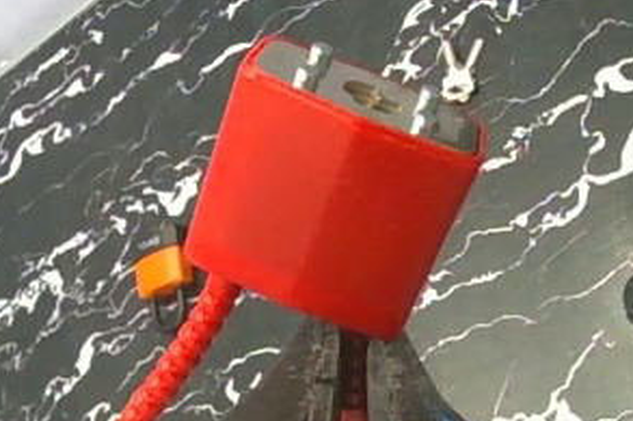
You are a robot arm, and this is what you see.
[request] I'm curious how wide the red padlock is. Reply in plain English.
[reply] It measures about 32 millimetres.
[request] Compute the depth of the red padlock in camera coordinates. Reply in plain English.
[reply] Looks like 118 millimetres.
